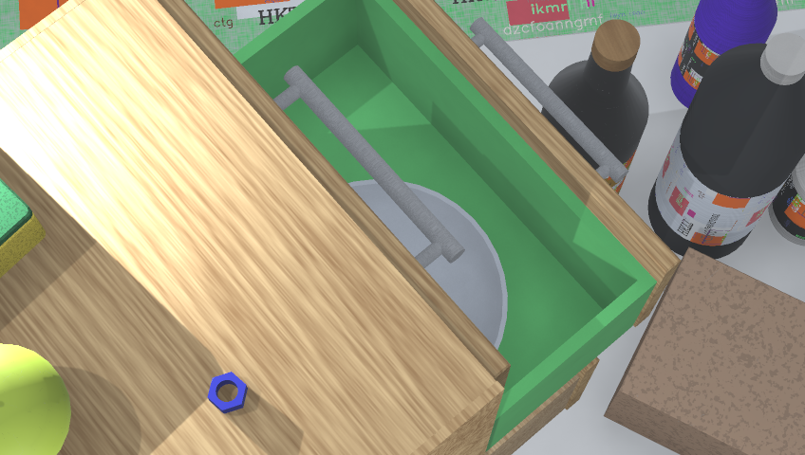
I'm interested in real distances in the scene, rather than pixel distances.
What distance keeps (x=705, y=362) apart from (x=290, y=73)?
471 millimetres

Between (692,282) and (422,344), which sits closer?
(422,344)

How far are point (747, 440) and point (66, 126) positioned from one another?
1.982ft

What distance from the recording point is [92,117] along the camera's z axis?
2.571 ft

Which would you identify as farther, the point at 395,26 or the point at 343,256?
the point at 395,26

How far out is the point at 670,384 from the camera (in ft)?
3.88

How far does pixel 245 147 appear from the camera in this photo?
779mm

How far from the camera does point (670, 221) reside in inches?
50.00

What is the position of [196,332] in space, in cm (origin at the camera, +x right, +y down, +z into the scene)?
(-9.7, 4.9, 75.0)

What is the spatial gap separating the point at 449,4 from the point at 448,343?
1.39 metres

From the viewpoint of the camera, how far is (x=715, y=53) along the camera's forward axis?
1.25 m

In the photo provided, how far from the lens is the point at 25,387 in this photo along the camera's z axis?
687 millimetres

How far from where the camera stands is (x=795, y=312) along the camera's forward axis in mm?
1199

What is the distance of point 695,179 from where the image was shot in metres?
1.17

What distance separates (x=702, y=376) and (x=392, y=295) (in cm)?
49.0

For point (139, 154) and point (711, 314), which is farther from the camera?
point (711, 314)

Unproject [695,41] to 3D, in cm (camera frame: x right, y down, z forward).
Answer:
(23.1, -14.7, 126.1)
